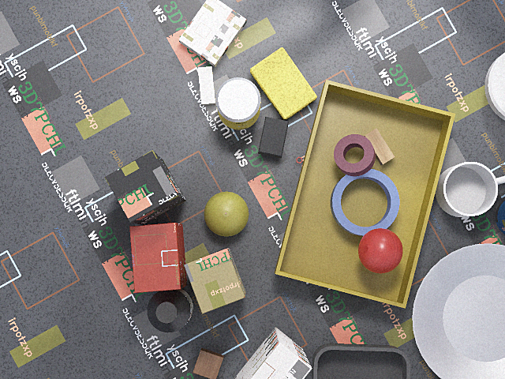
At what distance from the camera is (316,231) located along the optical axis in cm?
183.7

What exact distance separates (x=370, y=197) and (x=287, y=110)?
0.613 feet

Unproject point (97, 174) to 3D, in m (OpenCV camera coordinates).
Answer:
(-0.241, -0.023, 1.843)

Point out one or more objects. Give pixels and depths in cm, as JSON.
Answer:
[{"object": "box", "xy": [215, 280], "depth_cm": 164.6}]

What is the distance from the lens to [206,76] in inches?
72.19

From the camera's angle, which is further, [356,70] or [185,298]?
[356,70]

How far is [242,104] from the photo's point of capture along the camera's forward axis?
172.6 centimetres

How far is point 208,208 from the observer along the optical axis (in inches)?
70.46

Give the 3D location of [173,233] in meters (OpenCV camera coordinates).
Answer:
(-0.111, 0.062, 1.671)

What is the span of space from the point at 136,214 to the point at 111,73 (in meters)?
0.31

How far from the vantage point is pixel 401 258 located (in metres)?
1.75

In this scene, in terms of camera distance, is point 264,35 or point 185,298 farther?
point 264,35

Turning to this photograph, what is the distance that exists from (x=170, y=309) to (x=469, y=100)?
573 mm

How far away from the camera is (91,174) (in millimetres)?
1843

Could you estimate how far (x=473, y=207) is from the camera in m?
1.84

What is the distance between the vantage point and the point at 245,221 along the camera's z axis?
179.6 centimetres

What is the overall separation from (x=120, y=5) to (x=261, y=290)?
19.59 inches
